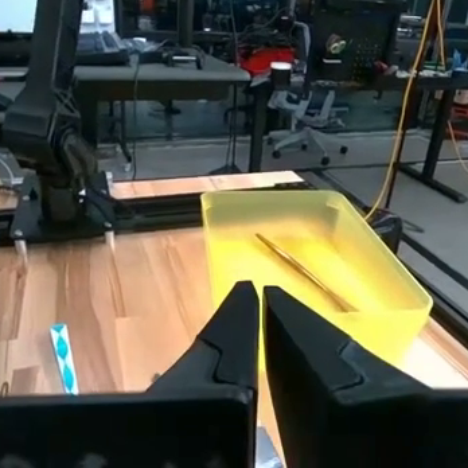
How far laterally do the gripper fingers have to travel to be aligned with the gold utensil at (340,301)? Measure in inches.
Answer: 4.4 right
How much more must the gripper move forward for its fingers to be level with the gold utensil at (340,301)? Measure in inches. Leave out the unit.
Answer: 12.4
